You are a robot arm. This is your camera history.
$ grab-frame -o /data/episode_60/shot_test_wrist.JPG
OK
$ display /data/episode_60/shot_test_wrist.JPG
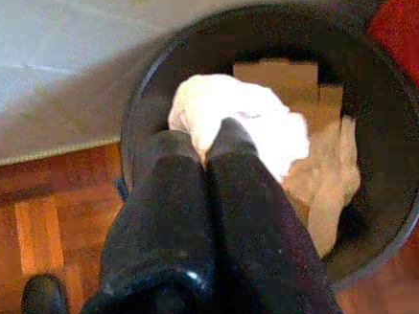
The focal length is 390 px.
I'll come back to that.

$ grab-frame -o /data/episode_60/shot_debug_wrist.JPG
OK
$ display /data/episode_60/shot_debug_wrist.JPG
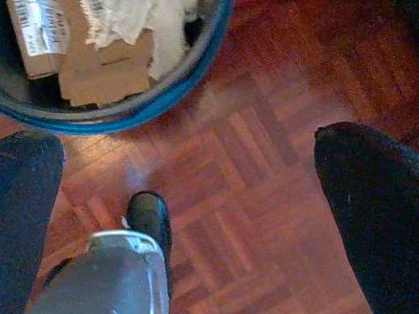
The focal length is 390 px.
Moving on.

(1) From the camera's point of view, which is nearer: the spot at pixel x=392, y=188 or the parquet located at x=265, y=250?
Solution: The spot at pixel x=392, y=188
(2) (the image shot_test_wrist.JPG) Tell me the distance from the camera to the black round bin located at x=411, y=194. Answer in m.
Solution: 0.364 m
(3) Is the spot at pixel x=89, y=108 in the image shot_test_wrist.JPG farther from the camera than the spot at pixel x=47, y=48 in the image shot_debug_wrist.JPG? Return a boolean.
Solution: True
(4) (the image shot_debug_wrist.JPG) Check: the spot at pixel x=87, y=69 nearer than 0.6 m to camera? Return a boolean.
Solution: True
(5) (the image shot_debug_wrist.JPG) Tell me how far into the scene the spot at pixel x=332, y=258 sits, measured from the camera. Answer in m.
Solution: 0.640 m
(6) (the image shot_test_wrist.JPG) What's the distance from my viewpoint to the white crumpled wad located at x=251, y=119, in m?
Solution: 0.110 m
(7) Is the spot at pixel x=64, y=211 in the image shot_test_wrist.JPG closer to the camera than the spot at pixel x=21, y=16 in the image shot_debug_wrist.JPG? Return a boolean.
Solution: False
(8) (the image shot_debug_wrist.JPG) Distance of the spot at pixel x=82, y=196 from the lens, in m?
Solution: 0.631 m
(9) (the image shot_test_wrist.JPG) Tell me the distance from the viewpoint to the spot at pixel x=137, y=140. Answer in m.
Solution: 0.411 m
